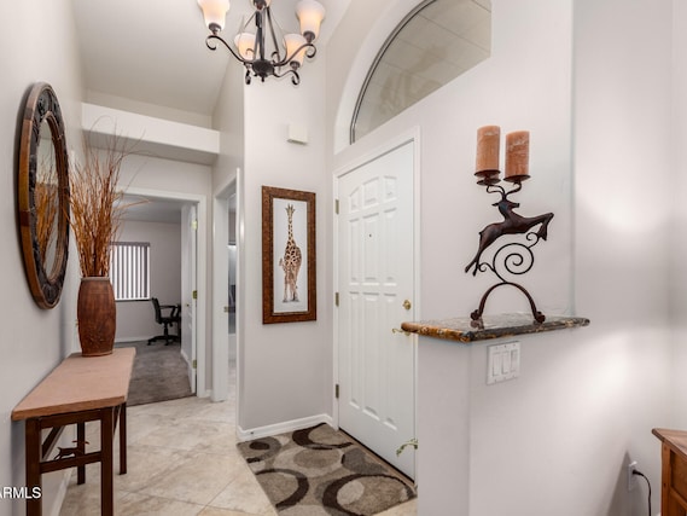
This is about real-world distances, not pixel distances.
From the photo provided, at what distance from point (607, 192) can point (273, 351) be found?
2.33 metres

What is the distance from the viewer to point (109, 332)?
204 cm

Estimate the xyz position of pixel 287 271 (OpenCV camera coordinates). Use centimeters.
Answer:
(-45, 11, 289)

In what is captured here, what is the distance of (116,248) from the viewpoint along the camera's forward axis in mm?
6999

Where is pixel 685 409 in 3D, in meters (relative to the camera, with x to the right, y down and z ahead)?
(1.57, 0.70, 1.65)

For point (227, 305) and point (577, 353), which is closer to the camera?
point (577, 353)

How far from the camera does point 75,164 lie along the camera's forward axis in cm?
238

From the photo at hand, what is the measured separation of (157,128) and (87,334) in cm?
201

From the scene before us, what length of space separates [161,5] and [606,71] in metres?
2.96

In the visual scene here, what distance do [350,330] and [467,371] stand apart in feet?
5.69

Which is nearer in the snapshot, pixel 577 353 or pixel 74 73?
pixel 577 353

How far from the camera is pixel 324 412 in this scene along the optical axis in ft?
9.81

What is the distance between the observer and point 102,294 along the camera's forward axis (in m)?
2.00

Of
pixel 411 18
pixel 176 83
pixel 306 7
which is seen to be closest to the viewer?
pixel 306 7

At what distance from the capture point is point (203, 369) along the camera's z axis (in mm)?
3736

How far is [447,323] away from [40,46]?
216 centimetres

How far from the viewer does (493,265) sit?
157 centimetres

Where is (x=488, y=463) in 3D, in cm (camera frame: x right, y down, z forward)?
(44, 62, 108)

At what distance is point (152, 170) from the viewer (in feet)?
11.7

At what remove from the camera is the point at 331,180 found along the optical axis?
2.99 m

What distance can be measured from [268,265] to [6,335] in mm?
1709

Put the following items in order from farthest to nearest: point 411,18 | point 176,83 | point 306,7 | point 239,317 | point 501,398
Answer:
point 176,83
point 239,317
point 411,18
point 306,7
point 501,398
